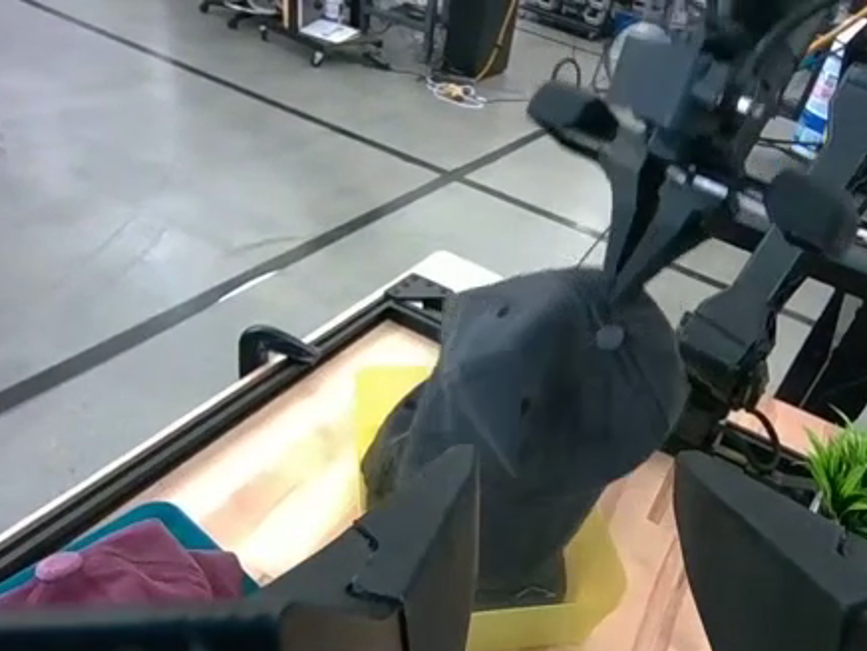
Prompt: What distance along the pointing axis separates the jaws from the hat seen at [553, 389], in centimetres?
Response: Approximately 25.3 centimetres.

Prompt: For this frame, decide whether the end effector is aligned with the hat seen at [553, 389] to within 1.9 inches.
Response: no

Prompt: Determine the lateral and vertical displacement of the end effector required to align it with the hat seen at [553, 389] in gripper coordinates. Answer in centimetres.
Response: 0.5 centimetres right, 8.7 centimetres down.

